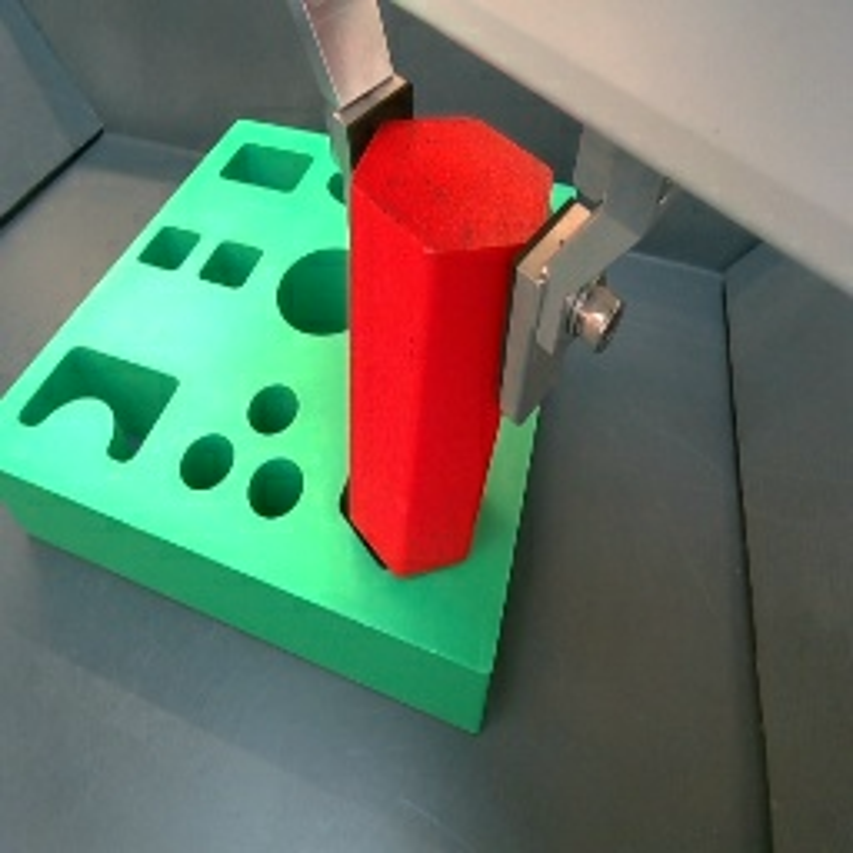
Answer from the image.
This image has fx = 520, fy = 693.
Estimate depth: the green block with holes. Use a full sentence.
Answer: Looking through the camera, the green block with holes is about 219 mm away.
